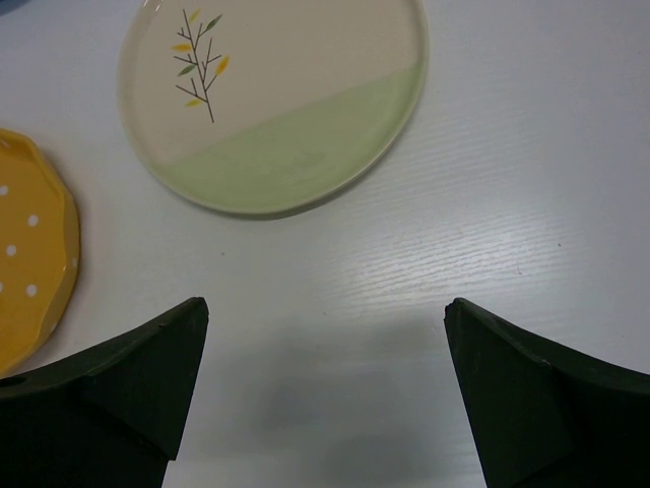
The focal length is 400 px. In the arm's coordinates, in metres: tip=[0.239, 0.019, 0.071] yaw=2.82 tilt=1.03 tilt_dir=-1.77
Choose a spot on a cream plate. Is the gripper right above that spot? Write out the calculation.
Cream plate: pixel (258, 104)
Where the gripper would land: (356, 310)
Error right in the image ≈ -0.061 m
Error up in the image ≈ 0.133 m
Image right, in the arm's axes = (cos(yaw), sin(yaw)) = (cos(2.82), sin(2.82)) = (-0.949, 0.316)
Image up, in the arm's axes = (-sin(yaw), cos(yaw)) = (-0.316, -0.949)
Move = error right × image right + error up × image up = -0.061 × (-0.949, 0.316) + 0.133 × (-0.316, -0.949) = (0.016, -0.145) m
Target = tip + move = (0.239, 0.019) + (0.016, -0.145) = (0.255, -0.126) m
Distance to move = √(0.016² + (-0.145)²) = 0.146 m
Lined up (within 0.02 m)? 0.146 ≥ 0.02, so no
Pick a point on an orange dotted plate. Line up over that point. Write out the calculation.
Orange dotted plate: pixel (39, 223)
Where the gripper would land: (356, 310)
Error right in the image ≈ -0.219 m
Error up in the image ≈ 0.061 m
Image right, in the arm's axes = (cos(yaw), sin(yaw)) = (cos(2.82), sin(2.82)) = (-0.949, 0.316)
Image up, in the arm's axes = (-sin(yaw), cos(yaw)) = (-0.316, -0.949)
Move = error right × image right + error up × image up = -0.219 × (-0.949, 0.316) + 0.061 × (-0.316, -0.949) = (0.189, -0.127) m
Target = tip + move = (0.239, 0.019) + (0.189, -0.127) = (0.428, -0.108) m
Distance to move = √(0.189² + (-0.127)²) = 0.228 m
Lined up already (within 0.02 m)? 0.228 ≥ 0.02, so no
